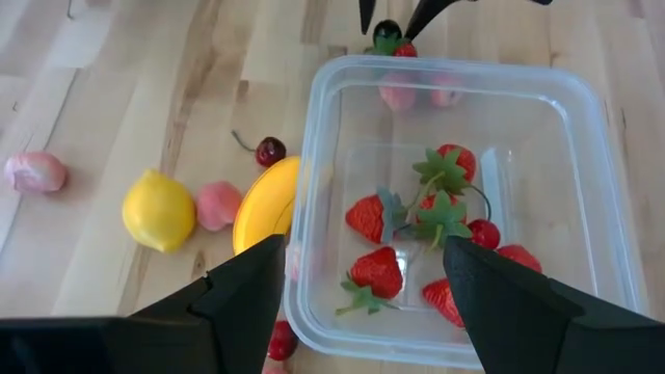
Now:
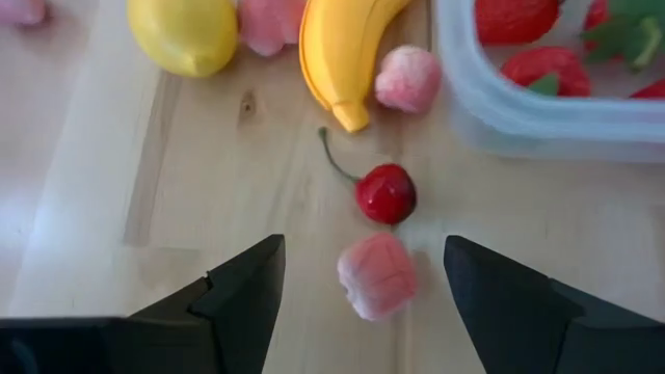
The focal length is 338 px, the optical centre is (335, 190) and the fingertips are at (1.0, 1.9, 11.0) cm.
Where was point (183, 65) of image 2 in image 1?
[154, 248]
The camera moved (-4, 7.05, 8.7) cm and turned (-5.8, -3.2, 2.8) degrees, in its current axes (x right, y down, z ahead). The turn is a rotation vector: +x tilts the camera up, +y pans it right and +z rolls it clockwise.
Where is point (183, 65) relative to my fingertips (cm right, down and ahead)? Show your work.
Match in image 1: (154, 248)
Lens distortion: small
With the camera's turn undone = (154, 248) rotated by (5.8, 3.2, -2.8) degrees = (182, 220)
Disparity in y = 220 - 65 = 155 px
Pixels from centre = 220 - 190 = 30 px
Depth = (focal length * move down - pixels from centre * move ahead) / disparity = (338 * 7.05 - 30 * 8.7) / 155 = (2382.9 - 261) / 155 = 2121.9 / 155 = 13.7 cm
Right of the camera = (x - centre x) * depth / focal length = (183 - 335) * 13.7 / 338 = -6.2 cm
Down from the camera = (y - centre y) * depth / focal length = (65 - 190) * 13.7 / 338 = -5.1 cm
From the fingertips = (right, down, depth) - fingertips = (-6.2, -5.1, 13.7) - (1.0, 1.9, 11.0) = (-7.2, -7.0, 2.7) cm
Between the fingers? no
